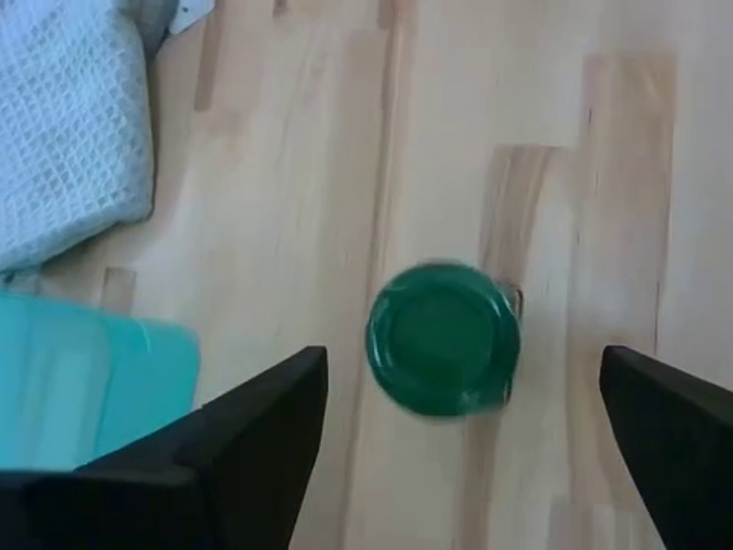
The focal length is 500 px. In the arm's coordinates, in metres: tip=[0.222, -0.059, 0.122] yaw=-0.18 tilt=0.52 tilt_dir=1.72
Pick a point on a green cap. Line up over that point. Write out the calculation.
Green cap: at (442, 339)
Where the gripper would land: (477, 363)
Error right in the picture ≈ -0.010 m
Error up in the picture ≈ 0.006 m
Picture right, in the arm's axes = (cos(yaw), sin(yaw)) = (cos(-0.18), sin(-0.18)) = (0.984, -0.179)
Picture up, in the arm's axes = (-sin(yaw), cos(yaw)) = (0.179, 0.984)
Move = error right × picture right + error up × picture up = -0.010 × (0.984, -0.179) + 0.006 × (0.179, 0.984) = (-0.009, 0.008) m
Target = tip + move = (0.222, -0.059) + (-0.009, 0.008) = (0.213, -0.051) m
Length of the move = √((-0.009)² + 0.008²) = 0.012 m
Lined up already (within 0.02 m)? 0.012 < 0.02, so yes
